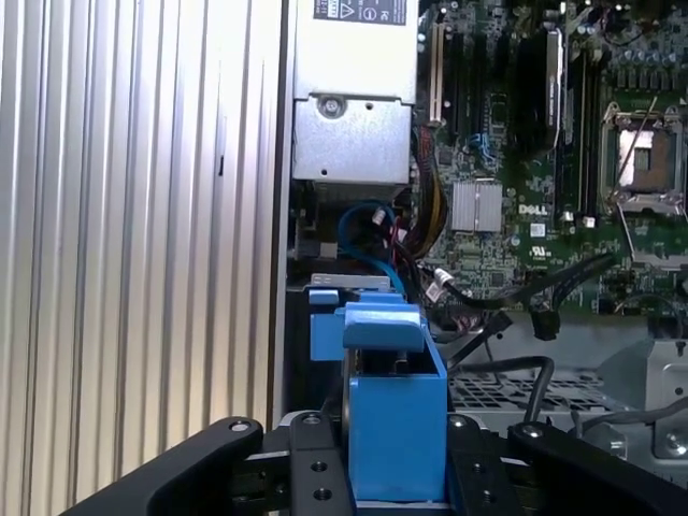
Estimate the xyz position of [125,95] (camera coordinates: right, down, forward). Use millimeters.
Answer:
(-200, -153, 384)

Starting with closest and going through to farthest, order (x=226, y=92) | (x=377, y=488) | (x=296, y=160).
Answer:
(x=377, y=488), (x=296, y=160), (x=226, y=92)

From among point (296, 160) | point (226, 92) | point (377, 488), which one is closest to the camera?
point (377, 488)

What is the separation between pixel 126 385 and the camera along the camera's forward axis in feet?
1.258

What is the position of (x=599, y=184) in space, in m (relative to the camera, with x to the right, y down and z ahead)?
(0.230, -0.071, 0.380)

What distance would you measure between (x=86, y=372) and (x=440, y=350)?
1.049 ft

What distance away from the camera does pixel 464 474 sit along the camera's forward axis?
93 mm

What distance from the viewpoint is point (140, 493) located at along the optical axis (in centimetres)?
8.2

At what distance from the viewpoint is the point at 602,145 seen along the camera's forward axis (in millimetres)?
380

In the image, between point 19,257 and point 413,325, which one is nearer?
point 413,325

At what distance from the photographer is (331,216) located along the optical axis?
322mm

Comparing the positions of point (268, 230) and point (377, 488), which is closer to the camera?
point (377, 488)

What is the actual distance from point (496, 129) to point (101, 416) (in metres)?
0.440

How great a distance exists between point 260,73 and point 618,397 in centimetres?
41.2

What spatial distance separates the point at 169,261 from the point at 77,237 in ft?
0.280

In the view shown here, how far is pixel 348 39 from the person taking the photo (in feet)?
0.742

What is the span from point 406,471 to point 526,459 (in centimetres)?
3.3

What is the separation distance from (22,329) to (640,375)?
51.5cm

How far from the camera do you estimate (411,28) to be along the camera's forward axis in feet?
0.748

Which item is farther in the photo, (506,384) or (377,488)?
(506,384)

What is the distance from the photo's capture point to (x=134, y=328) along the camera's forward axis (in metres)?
0.384

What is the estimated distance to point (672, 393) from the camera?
0.305m

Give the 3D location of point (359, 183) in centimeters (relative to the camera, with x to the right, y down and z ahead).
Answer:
(0.8, -4.3, 23.1)
